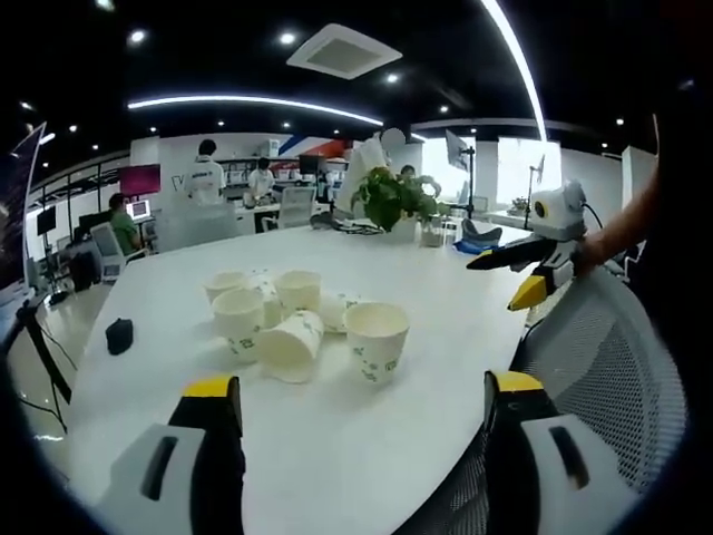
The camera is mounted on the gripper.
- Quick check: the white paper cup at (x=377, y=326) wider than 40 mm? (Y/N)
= Y
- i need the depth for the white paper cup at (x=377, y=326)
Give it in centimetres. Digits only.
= 27.0
